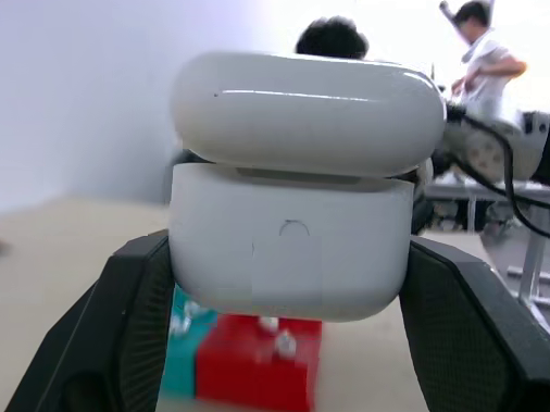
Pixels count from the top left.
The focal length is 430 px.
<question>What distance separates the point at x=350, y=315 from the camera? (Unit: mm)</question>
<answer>88 mm</answer>
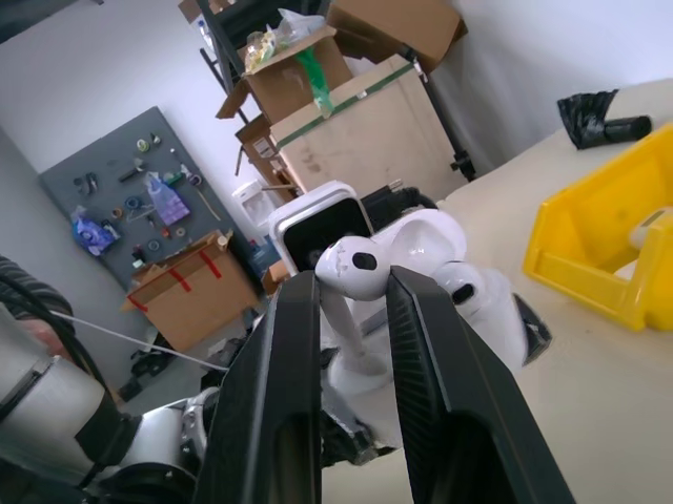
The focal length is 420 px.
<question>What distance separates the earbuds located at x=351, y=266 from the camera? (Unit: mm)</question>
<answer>97 mm</answer>
